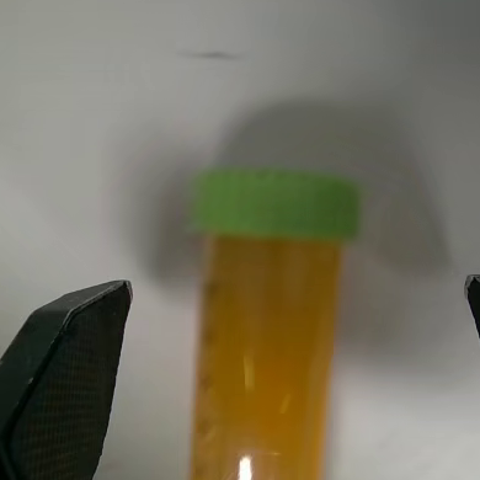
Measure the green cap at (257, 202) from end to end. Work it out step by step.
Physical size ≈ 3.6 cm
Endpoints: (193, 199), (358, 207)
Size in the image = √((358 − 193)² + (207 − 199)²) = 165 px
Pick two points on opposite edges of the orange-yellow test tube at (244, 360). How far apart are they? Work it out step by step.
Physical size ≈ 2.9 cm
Endpoints: (197, 359), (328, 362)
Size in the image = √((328 − 197)² + (362 − 359)²) = 131 px
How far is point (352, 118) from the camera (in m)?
0.117
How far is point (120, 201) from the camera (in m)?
0.123
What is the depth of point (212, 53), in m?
0.121
